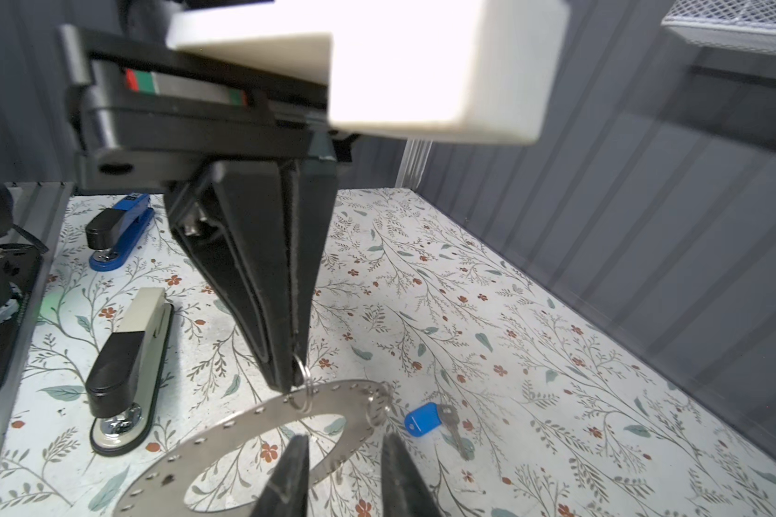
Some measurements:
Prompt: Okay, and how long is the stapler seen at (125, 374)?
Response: 14.7 centimetres

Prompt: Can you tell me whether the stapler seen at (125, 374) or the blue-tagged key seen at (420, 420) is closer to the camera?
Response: The stapler

